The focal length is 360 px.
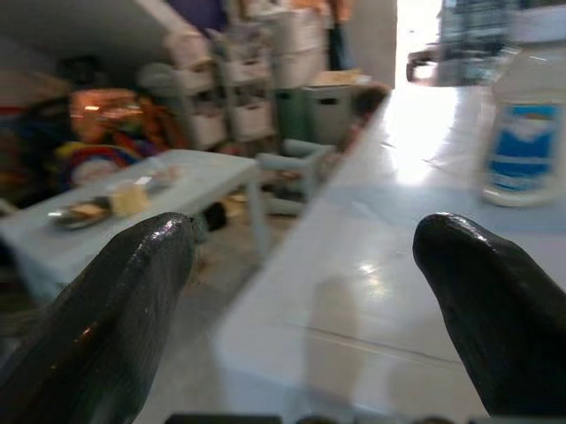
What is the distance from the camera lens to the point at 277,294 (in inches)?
9.00

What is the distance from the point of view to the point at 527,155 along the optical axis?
0.271m

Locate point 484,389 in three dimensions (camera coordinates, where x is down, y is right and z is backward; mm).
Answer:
(37, 41, -74)

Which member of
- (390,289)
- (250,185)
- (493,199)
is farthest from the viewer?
(250,185)

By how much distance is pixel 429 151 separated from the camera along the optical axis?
42.6 centimetres

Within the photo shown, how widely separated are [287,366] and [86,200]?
106.6 cm

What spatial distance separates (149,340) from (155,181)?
118.1 centimetres

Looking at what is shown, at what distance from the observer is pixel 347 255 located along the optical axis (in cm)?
25.6

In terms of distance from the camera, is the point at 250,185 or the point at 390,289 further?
the point at 250,185

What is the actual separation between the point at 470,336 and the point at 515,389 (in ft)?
0.045

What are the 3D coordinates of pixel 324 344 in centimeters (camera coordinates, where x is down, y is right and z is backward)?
(7.0, 2.0, -19.0)

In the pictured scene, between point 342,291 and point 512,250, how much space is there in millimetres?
154

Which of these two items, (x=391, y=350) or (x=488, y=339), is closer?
(x=488, y=339)

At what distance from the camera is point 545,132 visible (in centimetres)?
26.0

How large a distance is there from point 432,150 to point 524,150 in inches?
6.28

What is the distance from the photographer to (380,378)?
0.168 metres

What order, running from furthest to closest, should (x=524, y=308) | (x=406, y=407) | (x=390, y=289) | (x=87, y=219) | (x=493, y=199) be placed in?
(x=87, y=219), (x=493, y=199), (x=390, y=289), (x=406, y=407), (x=524, y=308)

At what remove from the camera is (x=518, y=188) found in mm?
280

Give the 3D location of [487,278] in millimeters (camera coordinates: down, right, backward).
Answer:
(14, 41, -72)

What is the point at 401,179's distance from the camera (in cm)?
36.2

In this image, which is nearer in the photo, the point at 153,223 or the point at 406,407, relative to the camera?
the point at 153,223

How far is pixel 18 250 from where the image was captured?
93.9 centimetres

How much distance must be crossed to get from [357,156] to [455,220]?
1.192 feet
